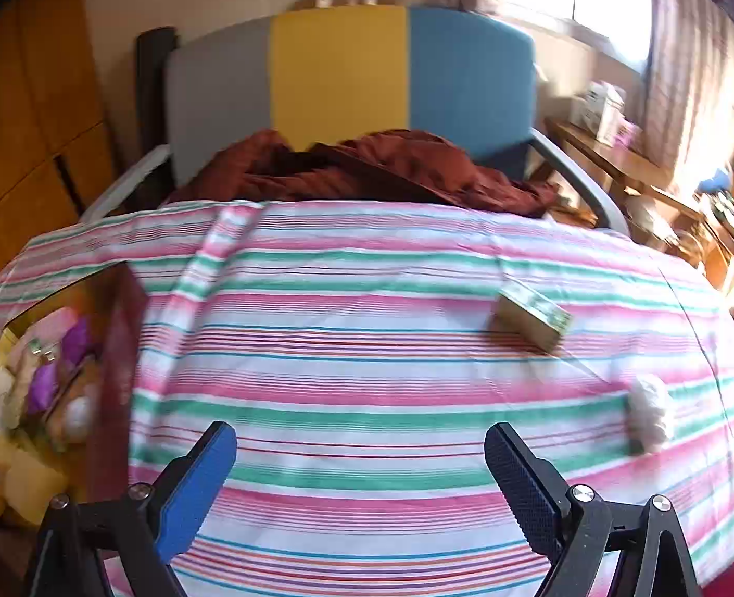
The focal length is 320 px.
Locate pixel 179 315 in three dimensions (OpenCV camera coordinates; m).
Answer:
(-0.192, 0.013, 0.289)

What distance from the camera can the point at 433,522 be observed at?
0.546ft

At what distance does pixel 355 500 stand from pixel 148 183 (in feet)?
3.963

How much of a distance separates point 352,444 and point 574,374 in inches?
8.28

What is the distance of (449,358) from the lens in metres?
0.259

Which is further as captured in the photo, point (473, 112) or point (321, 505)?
point (473, 112)

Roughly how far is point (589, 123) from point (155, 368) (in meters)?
1.403

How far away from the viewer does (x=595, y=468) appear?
0.181 meters

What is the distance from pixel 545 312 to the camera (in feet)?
0.838

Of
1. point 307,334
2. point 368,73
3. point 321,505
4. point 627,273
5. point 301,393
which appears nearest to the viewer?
point 321,505

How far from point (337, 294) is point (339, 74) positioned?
75.0 centimetres

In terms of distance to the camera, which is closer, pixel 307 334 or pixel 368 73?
pixel 307 334

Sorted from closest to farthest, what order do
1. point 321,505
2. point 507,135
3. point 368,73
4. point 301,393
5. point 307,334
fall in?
point 321,505
point 301,393
point 307,334
point 368,73
point 507,135

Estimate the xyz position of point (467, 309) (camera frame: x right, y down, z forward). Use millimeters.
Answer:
(96, 9, 296)

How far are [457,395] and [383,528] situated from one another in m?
0.116

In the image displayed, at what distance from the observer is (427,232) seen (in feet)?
1.241

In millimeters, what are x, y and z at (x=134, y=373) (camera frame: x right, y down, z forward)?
(-210, 61, 227)

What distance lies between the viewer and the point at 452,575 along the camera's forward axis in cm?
13.8

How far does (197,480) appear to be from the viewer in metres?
0.073

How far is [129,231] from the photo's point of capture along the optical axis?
41.4 centimetres

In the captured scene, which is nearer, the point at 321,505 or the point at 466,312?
the point at 321,505

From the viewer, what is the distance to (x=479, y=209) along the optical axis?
1.476 ft

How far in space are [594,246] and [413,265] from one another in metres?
0.301
